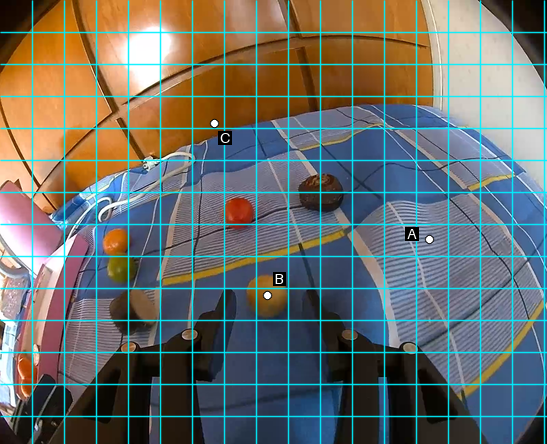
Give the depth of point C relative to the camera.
Close to 37.5 cm.
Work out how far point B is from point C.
Just about 38.4 cm.
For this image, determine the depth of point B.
Approximately 12.1 cm.
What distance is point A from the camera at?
Somewhere near 12.9 cm.
